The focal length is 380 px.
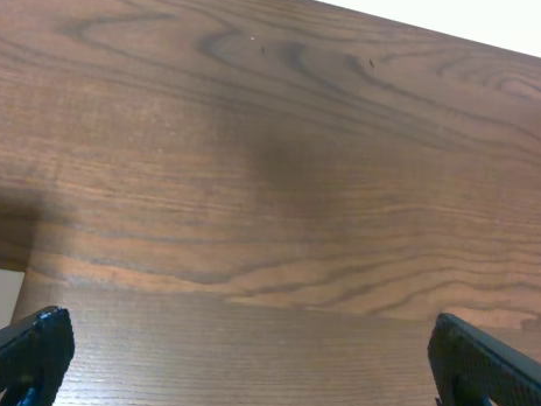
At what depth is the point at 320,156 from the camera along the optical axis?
1.339ft

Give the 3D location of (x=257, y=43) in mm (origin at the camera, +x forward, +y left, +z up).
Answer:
(418, 15, 177)

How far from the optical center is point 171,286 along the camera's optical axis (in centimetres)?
34.0

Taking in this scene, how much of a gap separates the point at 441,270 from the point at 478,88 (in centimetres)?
24.0

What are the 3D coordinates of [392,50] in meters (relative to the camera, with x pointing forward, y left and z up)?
(0.465, -0.147, 0.184)

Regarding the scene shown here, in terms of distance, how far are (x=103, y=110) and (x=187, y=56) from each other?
105mm

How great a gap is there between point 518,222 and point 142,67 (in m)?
0.46

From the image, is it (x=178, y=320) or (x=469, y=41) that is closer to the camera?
(x=178, y=320)

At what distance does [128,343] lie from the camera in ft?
1.05

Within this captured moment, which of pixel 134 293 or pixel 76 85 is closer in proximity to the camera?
pixel 134 293

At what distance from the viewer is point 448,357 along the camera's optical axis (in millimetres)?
90

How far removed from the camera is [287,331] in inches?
14.13

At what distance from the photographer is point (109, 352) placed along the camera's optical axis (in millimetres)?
315

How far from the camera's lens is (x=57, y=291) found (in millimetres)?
314

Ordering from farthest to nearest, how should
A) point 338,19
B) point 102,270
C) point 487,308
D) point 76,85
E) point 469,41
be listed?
point 469,41
point 338,19
point 487,308
point 76,85
point 102,270

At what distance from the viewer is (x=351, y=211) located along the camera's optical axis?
40.4cm

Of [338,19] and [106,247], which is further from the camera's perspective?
[338,19]

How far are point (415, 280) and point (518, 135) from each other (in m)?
0.24

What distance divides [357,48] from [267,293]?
0.30m

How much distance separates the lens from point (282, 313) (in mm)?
362

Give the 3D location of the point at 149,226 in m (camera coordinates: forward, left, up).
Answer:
(0.346, 0.113, -0.022)

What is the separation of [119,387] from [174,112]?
258 mm

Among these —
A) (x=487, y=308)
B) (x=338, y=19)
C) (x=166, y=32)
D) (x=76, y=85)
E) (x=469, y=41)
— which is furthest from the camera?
(x=469, y=41)
